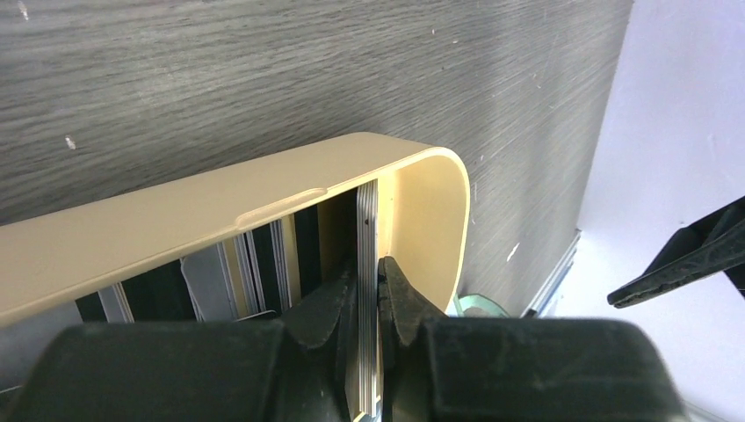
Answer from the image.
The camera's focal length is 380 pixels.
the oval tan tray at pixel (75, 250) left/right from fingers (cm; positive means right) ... -5
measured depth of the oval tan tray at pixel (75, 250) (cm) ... 7
